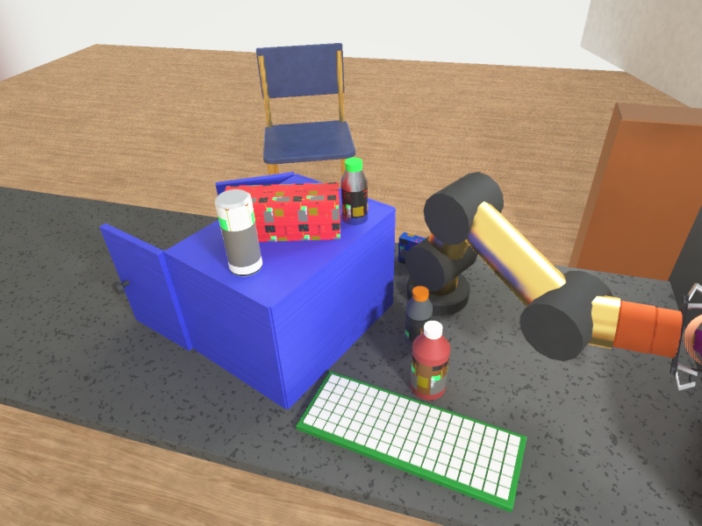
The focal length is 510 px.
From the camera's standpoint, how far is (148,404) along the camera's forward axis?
35.94 inches

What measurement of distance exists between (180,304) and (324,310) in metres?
0.280

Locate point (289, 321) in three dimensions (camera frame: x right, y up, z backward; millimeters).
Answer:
(-98, -92, -800)

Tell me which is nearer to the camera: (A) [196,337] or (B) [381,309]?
(A) [196,337]

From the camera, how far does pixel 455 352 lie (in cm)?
98.9

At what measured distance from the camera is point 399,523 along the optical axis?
1.462m

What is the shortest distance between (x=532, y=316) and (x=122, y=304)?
86.6cm

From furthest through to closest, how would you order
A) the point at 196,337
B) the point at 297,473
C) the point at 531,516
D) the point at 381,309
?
1. the point at 381,309
2. the point at 196,337
3. the point at 297,473
4. the point at 531,516

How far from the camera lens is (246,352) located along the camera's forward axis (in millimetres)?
875

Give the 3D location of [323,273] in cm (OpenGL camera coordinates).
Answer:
(-4.5, -1.7, -83.2)

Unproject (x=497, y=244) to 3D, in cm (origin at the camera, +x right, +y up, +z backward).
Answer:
(24.9, 3.2, -86.2)

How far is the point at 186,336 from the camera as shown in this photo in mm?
991

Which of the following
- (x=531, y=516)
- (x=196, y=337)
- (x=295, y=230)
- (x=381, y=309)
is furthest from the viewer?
(x=381, y=309)

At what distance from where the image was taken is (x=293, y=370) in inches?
33.99

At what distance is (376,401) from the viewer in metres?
0.883

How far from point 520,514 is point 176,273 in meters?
0.668

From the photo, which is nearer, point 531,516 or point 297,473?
point 531,516

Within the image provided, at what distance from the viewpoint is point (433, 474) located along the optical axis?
77.5 centimetres

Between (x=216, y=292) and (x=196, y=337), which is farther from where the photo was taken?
(x=196, y=337)

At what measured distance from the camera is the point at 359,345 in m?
1.012

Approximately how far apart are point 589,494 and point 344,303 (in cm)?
48.9

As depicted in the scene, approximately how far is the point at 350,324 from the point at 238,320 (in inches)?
9.34

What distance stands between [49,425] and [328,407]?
138.6cm
